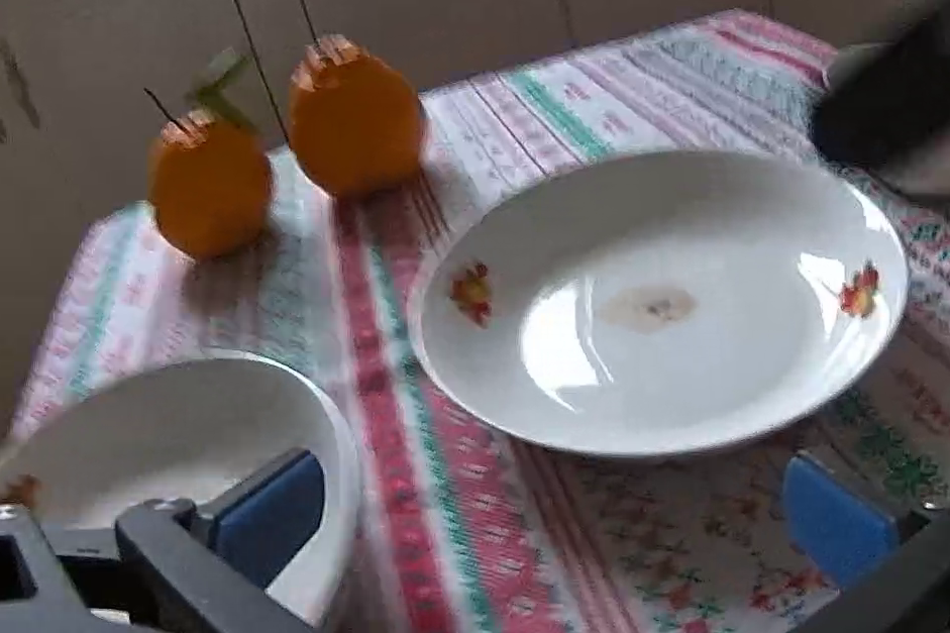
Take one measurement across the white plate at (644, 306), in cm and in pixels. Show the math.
True size ≈ 17.3 cm
Edge pixels: (412, 335), (905, 273)
Size in pixels = √((905 - 412)² + (335 - 273)²) = 497 px
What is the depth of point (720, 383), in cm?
25.7
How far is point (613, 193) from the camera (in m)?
0.337
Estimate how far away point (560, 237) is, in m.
0.329
